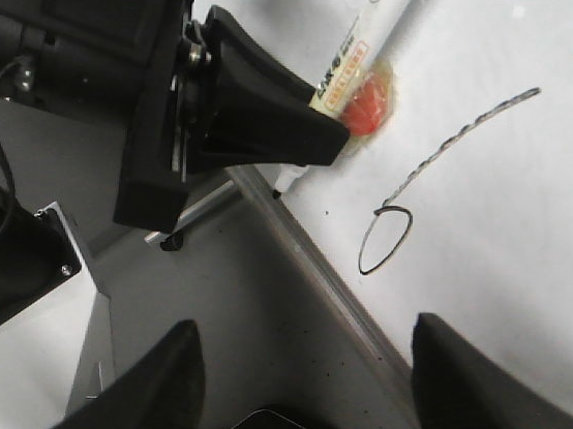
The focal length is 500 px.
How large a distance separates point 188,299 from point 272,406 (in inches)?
14.62

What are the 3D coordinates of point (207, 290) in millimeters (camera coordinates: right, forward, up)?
(-207, 1338, -201)

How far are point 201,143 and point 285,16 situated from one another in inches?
5.01

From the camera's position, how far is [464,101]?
20.6cm

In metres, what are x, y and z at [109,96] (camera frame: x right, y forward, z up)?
(-0.066, 0.194, 0.044)

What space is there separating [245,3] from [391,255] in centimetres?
18.2

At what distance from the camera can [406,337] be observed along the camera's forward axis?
24.5 centimetres

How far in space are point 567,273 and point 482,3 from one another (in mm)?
107

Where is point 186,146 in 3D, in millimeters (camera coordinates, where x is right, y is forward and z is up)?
(-38, 193, 26)

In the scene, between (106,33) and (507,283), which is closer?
(106,33)

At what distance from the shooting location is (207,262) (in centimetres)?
137.3

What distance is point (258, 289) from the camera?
1.277 metres

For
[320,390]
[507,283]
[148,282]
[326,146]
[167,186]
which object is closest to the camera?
[167,186]

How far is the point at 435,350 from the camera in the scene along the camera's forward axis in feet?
0.311

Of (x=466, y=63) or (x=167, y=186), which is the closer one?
(x=167, y=186)

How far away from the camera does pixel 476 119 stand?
20.3 centimetres

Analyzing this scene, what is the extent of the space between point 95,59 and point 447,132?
140mm

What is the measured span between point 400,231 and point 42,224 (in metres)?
0.334

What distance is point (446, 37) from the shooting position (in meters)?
0.208

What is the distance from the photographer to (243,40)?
0.217 m

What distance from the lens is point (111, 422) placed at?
74mm

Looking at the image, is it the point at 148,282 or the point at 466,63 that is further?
the point at 148,282

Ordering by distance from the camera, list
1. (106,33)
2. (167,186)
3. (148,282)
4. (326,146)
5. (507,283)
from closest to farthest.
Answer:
(167,186), (106,33), (507,283), (326,146), (148,282)
